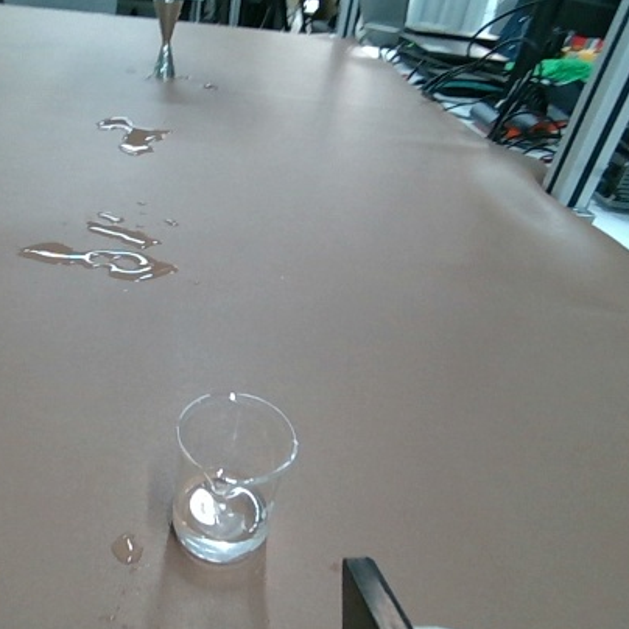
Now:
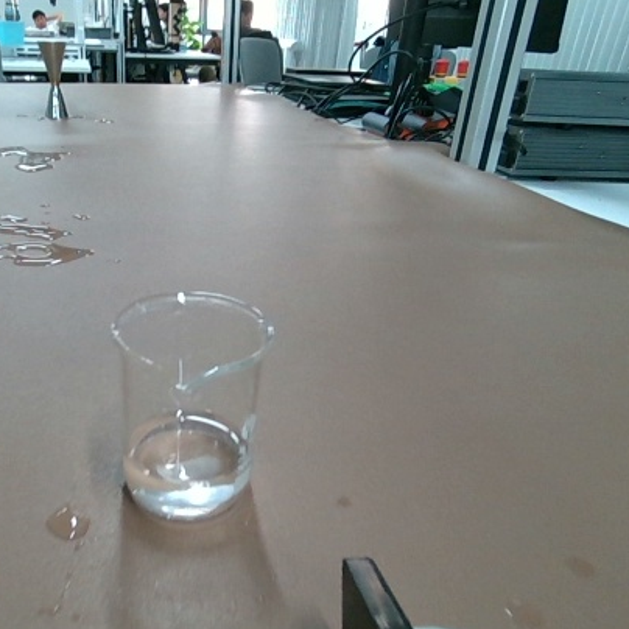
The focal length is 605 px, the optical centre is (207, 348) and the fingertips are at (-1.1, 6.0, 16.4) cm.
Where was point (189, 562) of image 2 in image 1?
[209, 597]
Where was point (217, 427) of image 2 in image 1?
[247, 494]
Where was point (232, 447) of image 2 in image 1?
[254, 513]
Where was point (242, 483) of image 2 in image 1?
[257, 542]
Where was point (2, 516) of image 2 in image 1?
[80, 534]
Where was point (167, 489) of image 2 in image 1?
[200, 536]
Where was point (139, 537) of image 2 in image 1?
[176, 570]
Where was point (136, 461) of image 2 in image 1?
[182, 508]
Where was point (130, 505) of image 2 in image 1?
[173, 541]
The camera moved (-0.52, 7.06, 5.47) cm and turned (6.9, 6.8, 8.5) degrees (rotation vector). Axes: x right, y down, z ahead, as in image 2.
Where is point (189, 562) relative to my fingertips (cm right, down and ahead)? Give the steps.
Match in image 1: (209, 597)
Lens distortion: small
Corrected for the turn = (209, 597) rotated by (-6.9, -6.8, -8.5) degrees = (180, 690)
Disparity in y = 690 − 562 = 128 px
Pixels from centre = 690 − 348 = 342 px
Depth = (focal length × move down − pixels from centre × move ahead) ÷ disparity = (605 × 7.06 − 342 × 5.47) ÷ 128 = (4271.3 − 1870.74) ÷ 128 = 2400.56 ÷ 128 = 18.8 cm
Right of the camera = (x − centre x) × depth ÷ focal length = (189 − 207) × 18.8 ÷ 605 = -0.6 cm
Down from the camera = (y − centre y) × depth ÷ focal length = (562 − 348) × 18.8 ÷ 605 = 6.6 cm
From the fingertips = (right, down, depth) − fingertips = (-0.6, 6.6, 18.8) − (-1.1, 6.0, 16.4) = (0.5, 0.6, 2.4) cm
Is that point where the fingertips would close? no
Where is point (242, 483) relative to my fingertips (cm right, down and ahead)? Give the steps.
Match in image 1: (257, 542)
Lens distortion: small
Corrected for the turn = (257, 542) rotated by (-6.9, -6.8, -8.5) degrees = (221, 620)
Disparity in y = 620 − 483 = 137 px
Pixels from centre = 620 − 348 = 272 px
Depth = (focal length × move down − pixels from centre × move ahead) ÷ disparity = (605 × 7.06 − 272 × 5.47) ÷ 137 = (4271.3 − 1487.84) ÷ 137 = 2783.46 ÷ 137 = 20.3 cm
Right of the camera = (x − centre x) × depth ÷ focal length = (242 − 207) × 20.3 ÷ 605 = 1.2 cm
Down from the camera = (y − centre y) × depth ÷ focal length = (483 − 348) × 20.3 ÷ 605 = 4.5 cm
From the fingertips = (right, down, depth) − fingertips = (1.2, 4.5, 20.3) − (-1.1, 6.0, 16.4) = (2.3, -1.5, 3.9) cm
Is that point where the fingertips would close? no
